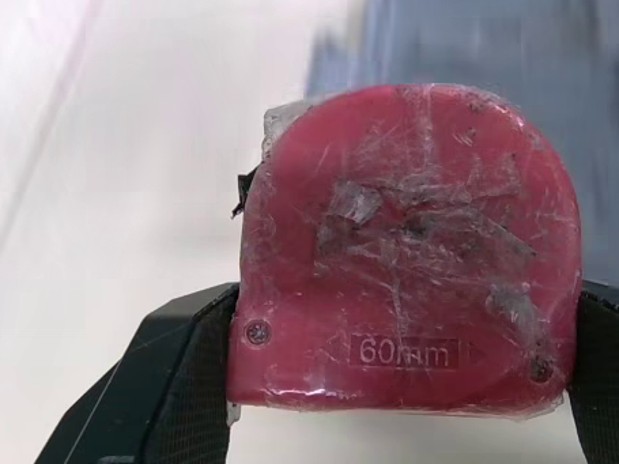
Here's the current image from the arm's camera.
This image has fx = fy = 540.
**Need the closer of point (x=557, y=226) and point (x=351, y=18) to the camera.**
point (x=557, y=226)

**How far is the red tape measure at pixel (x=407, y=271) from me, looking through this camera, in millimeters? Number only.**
86

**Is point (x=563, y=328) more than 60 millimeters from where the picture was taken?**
yep

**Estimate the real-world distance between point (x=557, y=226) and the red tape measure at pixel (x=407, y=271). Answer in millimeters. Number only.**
25

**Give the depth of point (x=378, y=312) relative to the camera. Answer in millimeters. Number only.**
85

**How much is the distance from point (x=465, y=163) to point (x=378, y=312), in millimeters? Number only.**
29

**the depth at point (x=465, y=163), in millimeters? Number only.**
89

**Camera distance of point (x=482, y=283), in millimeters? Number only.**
83

